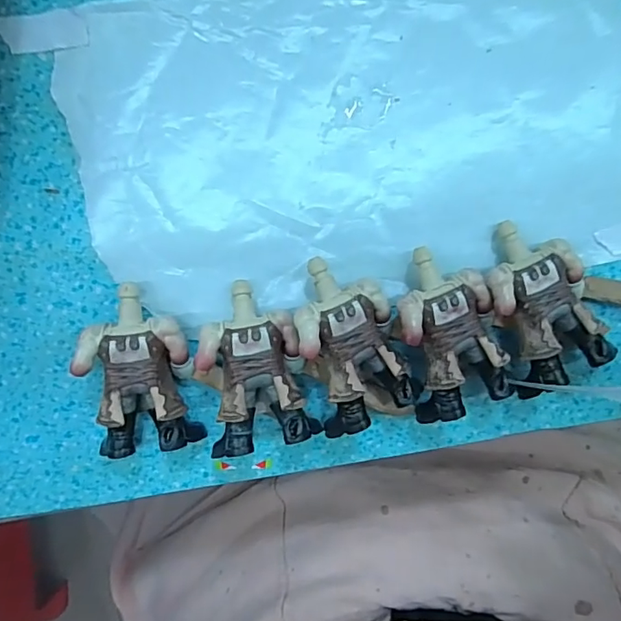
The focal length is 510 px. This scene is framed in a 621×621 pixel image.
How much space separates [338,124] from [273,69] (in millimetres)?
29

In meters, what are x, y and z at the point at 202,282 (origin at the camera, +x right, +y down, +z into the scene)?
(-0.039, -0.010, 0.190)

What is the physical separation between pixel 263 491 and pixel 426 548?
0.108m

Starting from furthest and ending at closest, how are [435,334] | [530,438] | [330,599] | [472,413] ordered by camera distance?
[530,438] > [330,599] > [472,413] > [435,334]

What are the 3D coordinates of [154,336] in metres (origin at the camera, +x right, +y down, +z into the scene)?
(-0.053, 0.009, 0.179)

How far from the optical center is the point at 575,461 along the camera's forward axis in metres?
0.341

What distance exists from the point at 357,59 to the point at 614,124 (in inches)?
3.74

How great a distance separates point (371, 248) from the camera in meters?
0.188

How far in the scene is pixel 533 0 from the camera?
0.570 ft

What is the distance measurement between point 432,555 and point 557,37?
24.9 centimetres

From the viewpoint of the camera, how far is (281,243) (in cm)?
18.8

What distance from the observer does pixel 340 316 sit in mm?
172

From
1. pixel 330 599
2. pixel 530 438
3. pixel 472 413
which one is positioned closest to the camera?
pixel 472 413

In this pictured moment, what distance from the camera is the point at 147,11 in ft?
0.577

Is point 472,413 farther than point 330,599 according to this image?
No

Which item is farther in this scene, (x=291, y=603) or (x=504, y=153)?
(x=291, y=603)

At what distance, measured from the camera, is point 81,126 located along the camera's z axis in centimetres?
18.2

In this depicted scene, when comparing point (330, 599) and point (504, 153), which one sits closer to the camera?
point (504, 153)

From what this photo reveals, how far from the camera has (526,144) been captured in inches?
7.15

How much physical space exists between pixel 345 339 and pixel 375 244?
0.128ft

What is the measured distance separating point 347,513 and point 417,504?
0.042m

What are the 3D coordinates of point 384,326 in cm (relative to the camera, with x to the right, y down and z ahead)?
(2.7, 0.6, 18.4)

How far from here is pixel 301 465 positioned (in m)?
0.202
